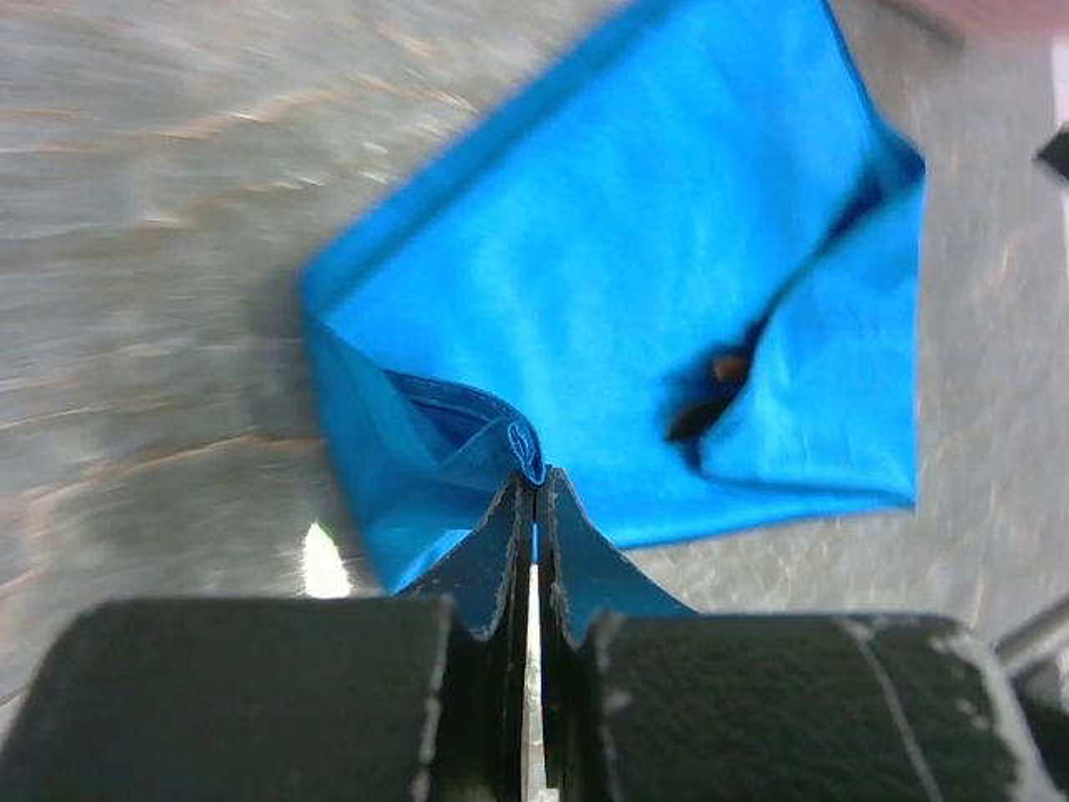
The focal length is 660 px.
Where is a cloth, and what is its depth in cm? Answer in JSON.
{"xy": [699, 192], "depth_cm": 30.1}
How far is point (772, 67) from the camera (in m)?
0.343
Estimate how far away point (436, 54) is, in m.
0.223
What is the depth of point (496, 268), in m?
0.232
